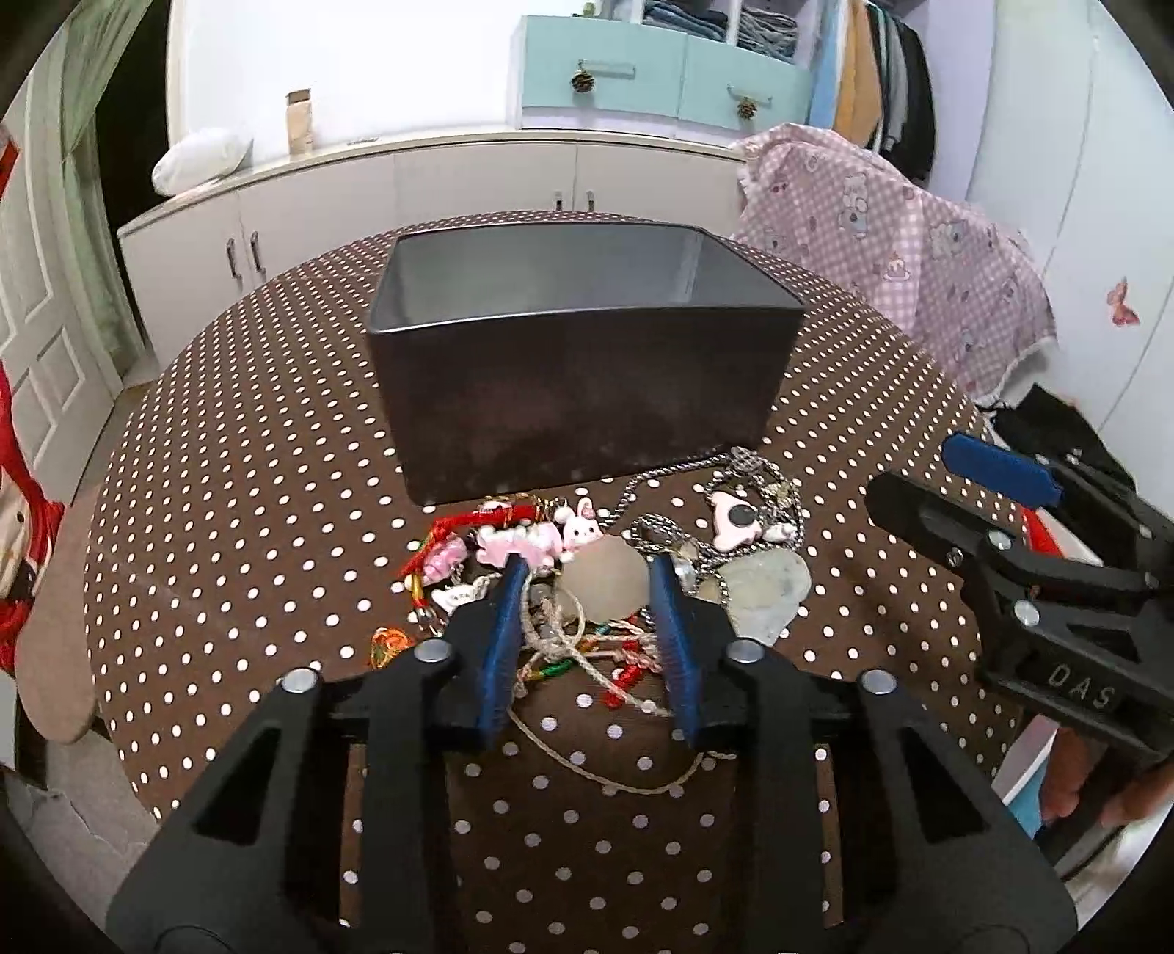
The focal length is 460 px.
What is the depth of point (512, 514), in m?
0.137
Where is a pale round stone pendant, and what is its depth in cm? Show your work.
Pixel: (605, 576)
Edges: (591, 541), (618, 619)
Span in pixels = sqrt((618 - 591)^2 + (619 - 541)^2) = 83 px
Actual span: about 2.4 cm
Depth = focal length * actual span / span in pixels = 460 * 2.4 / 83 = 13.3 cm
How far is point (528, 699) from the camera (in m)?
0.106
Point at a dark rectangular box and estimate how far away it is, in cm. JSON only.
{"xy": [580, 381], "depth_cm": 13.3}
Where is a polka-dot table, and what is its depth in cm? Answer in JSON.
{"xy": [242, 499], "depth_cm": 14.0}
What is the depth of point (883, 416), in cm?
21.3
